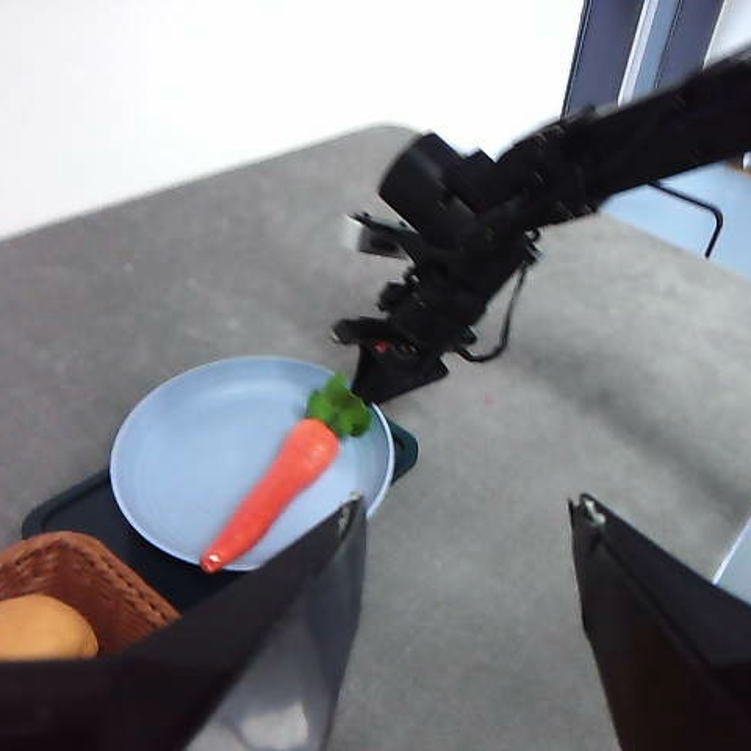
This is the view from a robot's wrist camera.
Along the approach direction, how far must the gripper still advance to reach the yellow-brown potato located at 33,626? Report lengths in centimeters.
Approx. 20cm
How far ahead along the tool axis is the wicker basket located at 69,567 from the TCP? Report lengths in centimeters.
Approx. 25cm
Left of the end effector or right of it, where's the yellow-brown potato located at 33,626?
Left
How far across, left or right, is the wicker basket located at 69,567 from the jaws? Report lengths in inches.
10in to the left
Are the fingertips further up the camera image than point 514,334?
No
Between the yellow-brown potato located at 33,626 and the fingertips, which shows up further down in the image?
The yellow-brown potato located at 33,626
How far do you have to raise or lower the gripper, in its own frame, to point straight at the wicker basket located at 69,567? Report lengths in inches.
8in down
